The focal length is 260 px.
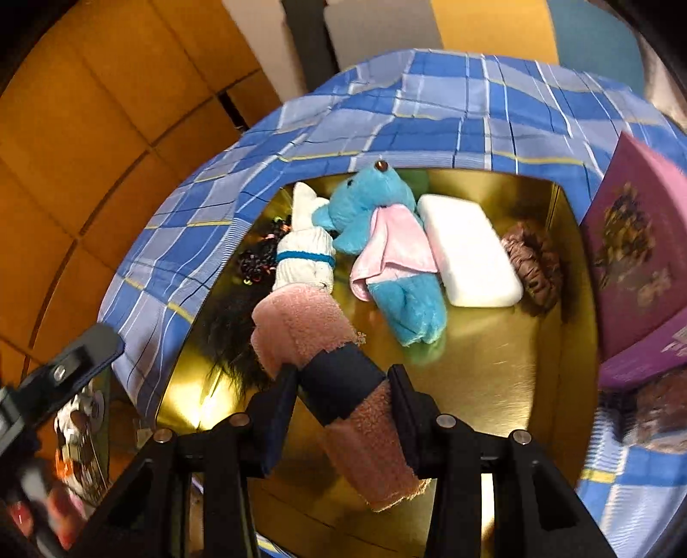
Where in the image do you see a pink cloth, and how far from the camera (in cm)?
[387, 241], 16.4 cm

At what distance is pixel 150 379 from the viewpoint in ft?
0.864

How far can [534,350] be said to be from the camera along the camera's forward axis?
14.1cm

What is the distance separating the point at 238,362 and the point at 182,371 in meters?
0.051

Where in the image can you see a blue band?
(306, 256)

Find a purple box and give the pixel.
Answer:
(640, 258)

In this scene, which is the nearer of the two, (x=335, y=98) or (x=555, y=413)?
(x=555, y=413)

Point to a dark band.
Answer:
[342,383]

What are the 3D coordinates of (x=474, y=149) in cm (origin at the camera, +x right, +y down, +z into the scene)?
(16.6, -18.8, 26.0)

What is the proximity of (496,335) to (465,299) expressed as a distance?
42 millimetres

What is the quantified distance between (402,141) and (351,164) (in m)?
0.084

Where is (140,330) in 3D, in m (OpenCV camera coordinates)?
(-0.318, 0.048, 0.327)

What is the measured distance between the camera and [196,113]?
71.5 centimetres

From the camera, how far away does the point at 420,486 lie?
93mm

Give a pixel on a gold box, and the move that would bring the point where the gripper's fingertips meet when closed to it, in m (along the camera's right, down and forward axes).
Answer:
[494, 365], offset (0.099, 0.006, 0.020)

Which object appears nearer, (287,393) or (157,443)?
(157,443)

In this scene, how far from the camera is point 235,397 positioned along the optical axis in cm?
20.4

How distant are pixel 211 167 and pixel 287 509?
75.4 cm

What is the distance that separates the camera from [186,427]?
18.5 cm

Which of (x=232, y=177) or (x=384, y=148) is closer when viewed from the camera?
(x=384, y=148)

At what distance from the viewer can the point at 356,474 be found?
0.096 meters

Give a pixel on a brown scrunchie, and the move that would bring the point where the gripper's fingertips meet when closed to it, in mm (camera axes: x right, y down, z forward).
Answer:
(535, 262), offset (136, -63, 20)

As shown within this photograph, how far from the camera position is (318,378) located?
4.46 inches
